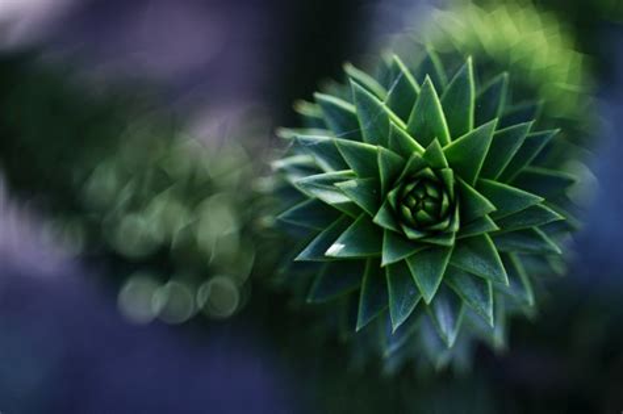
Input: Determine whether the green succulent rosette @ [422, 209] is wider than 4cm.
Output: Yes.
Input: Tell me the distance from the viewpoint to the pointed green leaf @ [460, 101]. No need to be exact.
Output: Roughly 31cm.
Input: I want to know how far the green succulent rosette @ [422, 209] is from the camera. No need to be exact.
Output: Roughly 31cm.
